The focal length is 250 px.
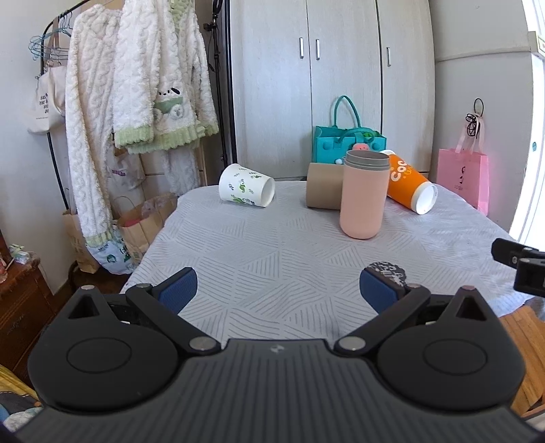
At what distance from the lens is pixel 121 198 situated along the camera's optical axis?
4.084ft

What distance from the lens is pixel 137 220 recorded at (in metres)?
1.026

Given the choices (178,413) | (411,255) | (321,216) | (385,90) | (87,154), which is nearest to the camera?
(178,413)

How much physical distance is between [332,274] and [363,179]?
0.120 metres

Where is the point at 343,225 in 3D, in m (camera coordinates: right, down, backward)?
(0.095, 0.021, -0.346)

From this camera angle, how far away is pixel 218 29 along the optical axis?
1.040m

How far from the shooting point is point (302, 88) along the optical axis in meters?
1.016

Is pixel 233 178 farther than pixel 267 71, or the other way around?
pixel 267 71

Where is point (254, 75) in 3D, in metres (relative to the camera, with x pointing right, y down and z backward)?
(-0.087, -0.576, -0.975)

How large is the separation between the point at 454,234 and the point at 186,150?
3.410ft

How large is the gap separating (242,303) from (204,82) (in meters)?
0.950

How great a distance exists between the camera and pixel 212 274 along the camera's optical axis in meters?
0.280

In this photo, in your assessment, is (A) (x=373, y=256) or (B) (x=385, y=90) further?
(B) (x=385, y=90)

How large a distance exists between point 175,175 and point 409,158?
118.0cm

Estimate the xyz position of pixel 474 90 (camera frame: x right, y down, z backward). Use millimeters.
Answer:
(894, -541, -777)

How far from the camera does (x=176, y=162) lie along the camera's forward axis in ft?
3.467

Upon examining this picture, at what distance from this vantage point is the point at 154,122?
2.283 ft

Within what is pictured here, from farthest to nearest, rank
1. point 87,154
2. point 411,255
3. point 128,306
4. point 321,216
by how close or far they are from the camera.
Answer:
point 87,154
point 321,216
point 411,255
point 128,306

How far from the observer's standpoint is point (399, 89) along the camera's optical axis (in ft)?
3.428

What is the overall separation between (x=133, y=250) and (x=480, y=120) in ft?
5.231

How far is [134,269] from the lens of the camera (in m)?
1.078

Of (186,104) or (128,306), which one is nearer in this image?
(128,306)

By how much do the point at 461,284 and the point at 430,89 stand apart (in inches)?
49.39
